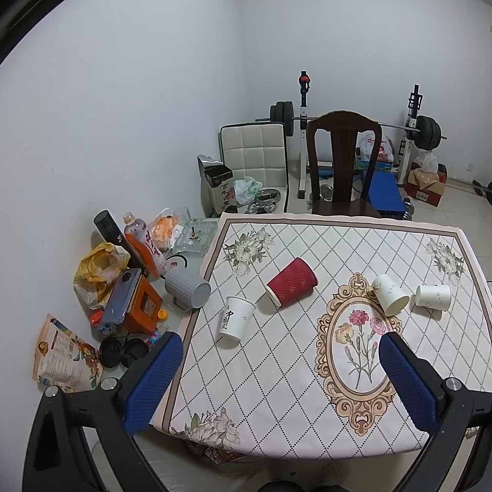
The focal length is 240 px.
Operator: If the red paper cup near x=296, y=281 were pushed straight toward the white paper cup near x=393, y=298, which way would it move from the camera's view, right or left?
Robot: Right.
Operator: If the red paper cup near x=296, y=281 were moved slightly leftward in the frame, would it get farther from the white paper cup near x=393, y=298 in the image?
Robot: Yes.
